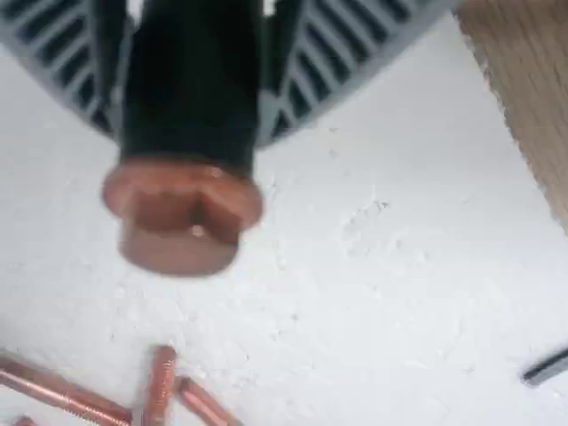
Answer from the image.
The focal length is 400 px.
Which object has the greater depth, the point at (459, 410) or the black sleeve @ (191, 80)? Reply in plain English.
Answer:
The point at (459, 410) is further.
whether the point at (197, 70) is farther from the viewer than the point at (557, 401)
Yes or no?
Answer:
No
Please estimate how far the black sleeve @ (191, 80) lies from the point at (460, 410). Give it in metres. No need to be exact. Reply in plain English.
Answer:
It's about 0.21 m.
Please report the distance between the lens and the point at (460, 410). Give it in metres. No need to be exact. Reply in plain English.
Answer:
Its depth is about 0.21 m.
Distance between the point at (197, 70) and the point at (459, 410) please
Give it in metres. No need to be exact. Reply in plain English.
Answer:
About 0.21 m.
